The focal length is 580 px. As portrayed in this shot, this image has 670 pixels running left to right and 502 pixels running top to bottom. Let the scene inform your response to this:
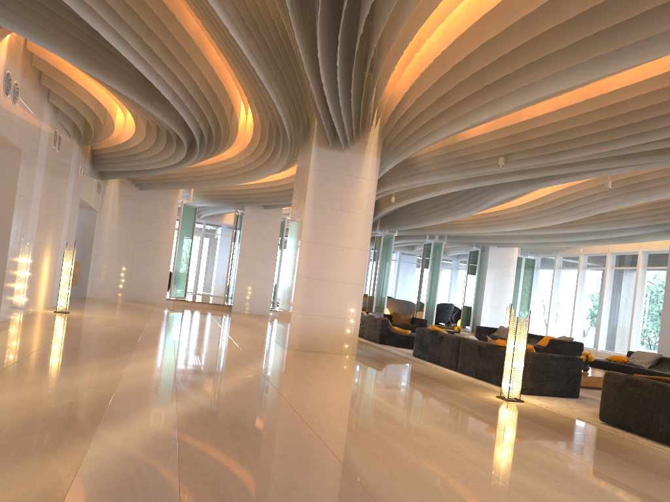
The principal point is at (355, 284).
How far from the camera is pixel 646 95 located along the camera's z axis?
7.00 metres

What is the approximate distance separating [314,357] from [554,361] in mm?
3621

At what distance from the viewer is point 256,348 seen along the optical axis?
370 inches

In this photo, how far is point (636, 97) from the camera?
281 inches

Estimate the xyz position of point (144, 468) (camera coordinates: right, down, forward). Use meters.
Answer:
(-1.13, 0.99, 3.13)

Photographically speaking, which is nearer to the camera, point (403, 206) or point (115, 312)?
point (115, 312)

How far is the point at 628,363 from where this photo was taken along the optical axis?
12.0 meters

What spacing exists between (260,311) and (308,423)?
14.9 m

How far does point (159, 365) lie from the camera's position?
21.5ft

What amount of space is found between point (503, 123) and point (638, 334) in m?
11.8

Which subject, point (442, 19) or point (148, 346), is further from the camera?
point (148, 346)

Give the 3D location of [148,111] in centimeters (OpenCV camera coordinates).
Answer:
(-332, -279, 935)

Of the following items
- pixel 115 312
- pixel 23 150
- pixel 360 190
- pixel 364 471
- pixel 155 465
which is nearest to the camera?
pixel 155 465

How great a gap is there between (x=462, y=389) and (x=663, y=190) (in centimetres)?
579

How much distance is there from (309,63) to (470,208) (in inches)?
348

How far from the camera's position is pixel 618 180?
11.2 metres

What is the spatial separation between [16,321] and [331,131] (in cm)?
581

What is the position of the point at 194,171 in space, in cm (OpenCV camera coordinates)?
(-439, -309, 1588)

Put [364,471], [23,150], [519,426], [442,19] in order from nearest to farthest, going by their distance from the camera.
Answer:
[364,471] → [519,426] → [442,19] → [23,150]

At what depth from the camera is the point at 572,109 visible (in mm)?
7893

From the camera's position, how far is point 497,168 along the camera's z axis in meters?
10.0

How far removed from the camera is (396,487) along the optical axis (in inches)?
131

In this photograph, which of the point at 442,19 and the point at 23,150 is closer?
the point at 442,19
